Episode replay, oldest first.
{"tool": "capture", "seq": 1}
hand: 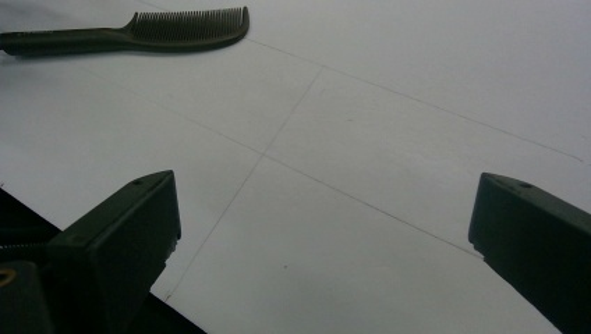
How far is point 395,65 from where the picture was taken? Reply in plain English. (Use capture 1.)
About 24.2 cm from the camera.
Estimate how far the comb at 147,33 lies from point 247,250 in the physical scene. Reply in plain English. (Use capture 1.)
It's about 21.2 cm.
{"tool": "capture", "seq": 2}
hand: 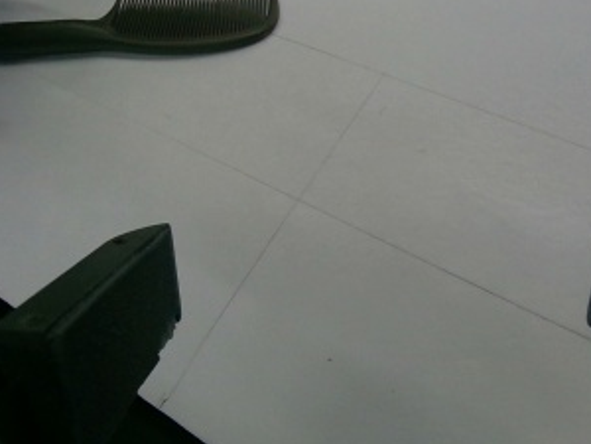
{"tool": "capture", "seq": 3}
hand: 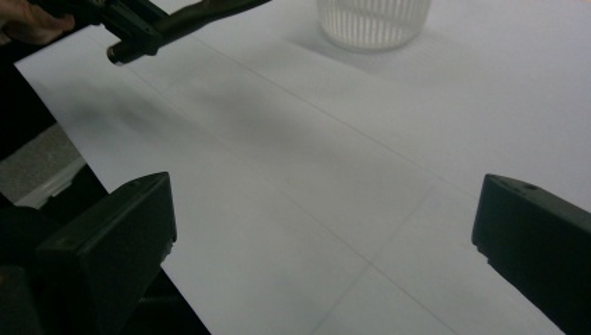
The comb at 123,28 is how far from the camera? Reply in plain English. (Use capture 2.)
27.6 cm, roughly.
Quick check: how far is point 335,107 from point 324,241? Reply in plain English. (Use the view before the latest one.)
Roughly 8.0 cm.
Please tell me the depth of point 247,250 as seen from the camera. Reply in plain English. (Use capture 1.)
18.4 cm, roughly.
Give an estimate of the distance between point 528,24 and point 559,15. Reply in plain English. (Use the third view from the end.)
My estimate is 2.8 cm.
